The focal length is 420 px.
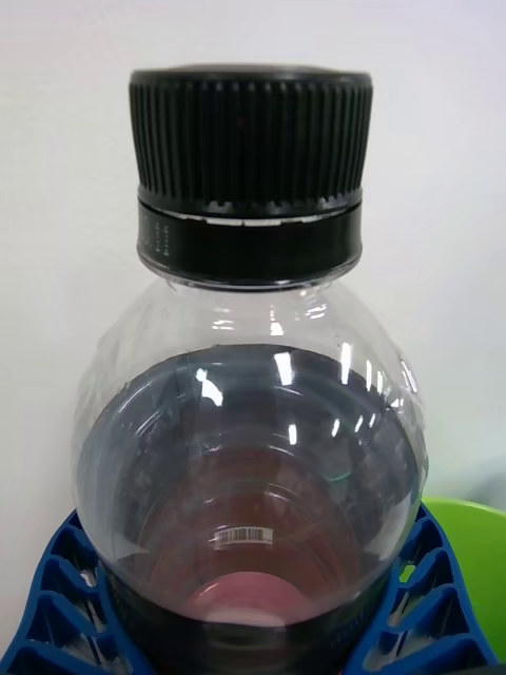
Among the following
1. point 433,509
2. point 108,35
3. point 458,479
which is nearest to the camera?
point 108,35

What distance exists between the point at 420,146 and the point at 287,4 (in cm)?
10.4

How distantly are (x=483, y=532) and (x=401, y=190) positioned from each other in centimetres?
25.9

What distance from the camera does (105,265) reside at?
193mm

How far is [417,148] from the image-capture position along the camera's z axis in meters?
0.24

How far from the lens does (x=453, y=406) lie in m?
0.32

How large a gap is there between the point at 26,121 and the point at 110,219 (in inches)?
1.92

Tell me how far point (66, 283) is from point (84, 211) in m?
0.03

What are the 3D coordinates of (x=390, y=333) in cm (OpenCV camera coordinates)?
(9.2, -0.4, 27.3)

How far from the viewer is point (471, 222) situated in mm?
267

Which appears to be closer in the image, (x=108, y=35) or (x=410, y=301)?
(x=108, y=35)

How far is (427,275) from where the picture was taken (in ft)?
0.88

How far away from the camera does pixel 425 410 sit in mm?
304

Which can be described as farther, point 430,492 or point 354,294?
point 430,492

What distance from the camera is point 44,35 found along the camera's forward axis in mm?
164

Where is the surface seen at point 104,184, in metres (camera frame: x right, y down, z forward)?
(-0.066, -0.070, 0.184)

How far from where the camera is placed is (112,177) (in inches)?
7.27

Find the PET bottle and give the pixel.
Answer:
(254, 422)
